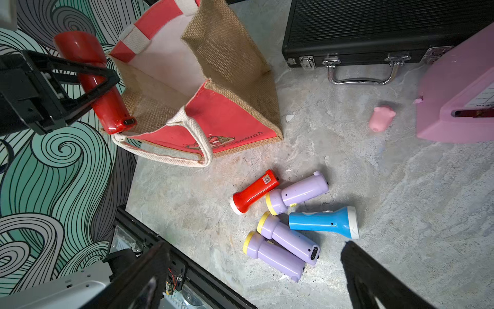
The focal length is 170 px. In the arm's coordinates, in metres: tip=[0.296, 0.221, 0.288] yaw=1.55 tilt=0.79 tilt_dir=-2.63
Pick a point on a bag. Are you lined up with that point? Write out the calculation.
Bag: pixel (227, 115)
Where the gripper would land if lowered straight down: (318, 207)
Error right in the picture ≈ -0.106 m
Error up in the picture ≈ 0.138 m
Picture right, in the arm's axes = (cos(yaw), sin(yaw)) = (cos(1.55), sin(1.55)) = (0.021, 1.000)
Picture up, in the arm's axes = (-sin(yaw), cos(yaw)) = (-1.000, 0.021)
Move = error right * picture right + error up * picture up = -0.106 * (0.021, 1.000) + 0.138 * (-1.000, 0.021) = (-0.140, -0.103) m
New position = tip + move = (0.296, 0.221) + (-0.140, -0.103) = (0.156, 0.118) m
Length of the move = sqrt((-0.140)^2 + (-0.103)^2) = 0.174 m
Lined up (within 0.02 m)? 0.174 >= 0.02, so no
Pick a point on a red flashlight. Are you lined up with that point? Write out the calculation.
Red flashlight: pixel (244, 197)
Where the gripper would land if lowered straight down: (318, 207)
Error right in the picture ≈ -0.148 m
Error up in the picture ≈ 0.015 m
Picture right, in the arm's axes = (cos(yaw), sin(yaw)) = (cos(1.55), sin(1.55)) = (0.021, 1.000)
Picture up, in the arm's axes = (-sin(yaw), cos(yaw)) = (-1.000, 0.021)
Move = error right * picture right + error up * picture up = -0.148 * (0.021, 1.000) + 0.015 * (-1.000, 0.021) = (-0.018, -0.148) m
New position = tip + move = (0.296, 0.221) + (-0.018, -0.148) = (0.278, 0.073) m
Length of the move = sqrt((-0.018)^2 + (-0.148)^2) = 0.149 m
Lined up (within 0.02 m)? 0.149 >= 0.02, so no
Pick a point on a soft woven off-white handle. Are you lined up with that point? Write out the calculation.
Soft woven off-white handle: pixel (181, 119)
Where the gripper would land if lowered straight down: (318, 207)
Error right in the picture ≈ -0.133 m
Error up in the picture ≈ 0.113 m
Picture right, in the arm's axes = (cos(yaw), sin(yaw)) = (cos(1.55), sin(1.55)) = (0.021, 1.000)
Picture up, in the arm's axes = (-sin(yaw), cos(yaw)) = (-1.000, 0.021)
Move = error right * picture right + error up * picture up = -0.133 * (0.021, 1.000) + 0.113 * (-1.000, 0.021) = (-0.116, -0.131) m
New position = tip + move = (0.296, 0.221) + (-0.116, -0.131) = (0.180, 0.090) m
Length of the move = sqrt((-0.116)^2 + (-0.131)^2) = 0.175 m
Lined up (within 0.02 m)? 0.175 >= 0.02, so no
